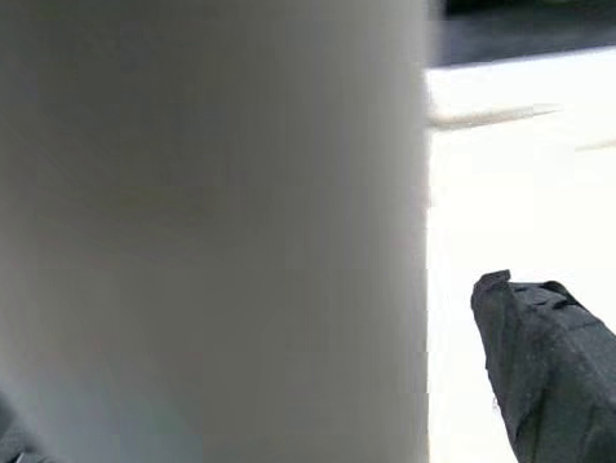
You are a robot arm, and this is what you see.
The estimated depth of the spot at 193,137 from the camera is 1.4 in.
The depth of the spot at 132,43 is 1.3 in.
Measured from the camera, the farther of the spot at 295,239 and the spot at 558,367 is the spot at 558,367.
